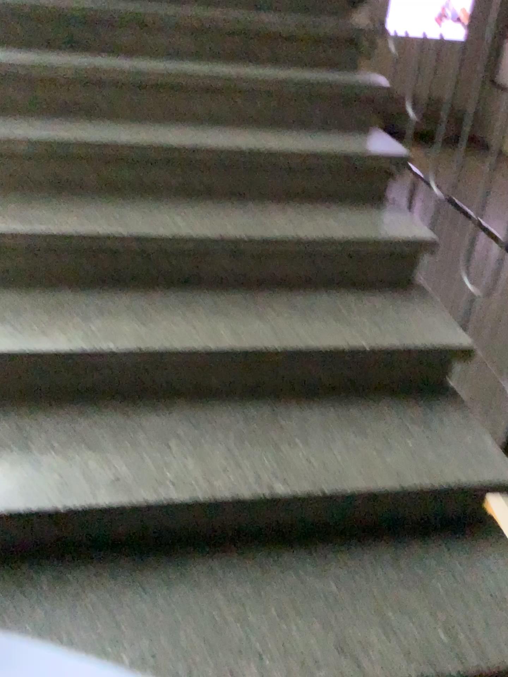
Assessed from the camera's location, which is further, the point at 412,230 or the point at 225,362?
the point at 412,230

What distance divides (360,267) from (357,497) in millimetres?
671

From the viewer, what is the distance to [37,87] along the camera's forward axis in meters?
1.81

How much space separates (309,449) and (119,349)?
1.62 feet

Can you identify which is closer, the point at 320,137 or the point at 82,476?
the point at 82,476

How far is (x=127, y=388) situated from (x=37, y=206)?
2.01 ft

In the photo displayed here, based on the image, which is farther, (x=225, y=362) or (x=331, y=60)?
(x=331, y=60)

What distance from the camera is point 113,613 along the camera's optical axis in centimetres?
105

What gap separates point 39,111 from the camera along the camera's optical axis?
5.81ft

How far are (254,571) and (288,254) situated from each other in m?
0.81

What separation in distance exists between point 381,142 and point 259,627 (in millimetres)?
1462

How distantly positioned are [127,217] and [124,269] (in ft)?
0.49

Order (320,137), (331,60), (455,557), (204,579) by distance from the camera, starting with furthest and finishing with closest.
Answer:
(331,60)
(320,137)
(455,557)
(204,579)

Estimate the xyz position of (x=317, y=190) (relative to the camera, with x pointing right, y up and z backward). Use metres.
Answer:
(0.19, 0.43, -1.69)

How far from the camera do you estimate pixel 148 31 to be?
80.0 inches

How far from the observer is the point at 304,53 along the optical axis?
207cm

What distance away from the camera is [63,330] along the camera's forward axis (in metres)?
1.32

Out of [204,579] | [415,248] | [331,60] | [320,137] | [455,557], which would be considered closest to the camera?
[204,579]

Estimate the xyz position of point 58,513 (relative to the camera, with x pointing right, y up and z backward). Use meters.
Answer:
(-0.39, -0.36, -1.11)

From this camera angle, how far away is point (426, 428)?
1.32 meters

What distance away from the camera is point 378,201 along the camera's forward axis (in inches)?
68.9

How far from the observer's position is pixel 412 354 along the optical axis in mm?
1411

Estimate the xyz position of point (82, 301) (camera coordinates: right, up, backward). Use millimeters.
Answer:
(-433, 75, -1418)
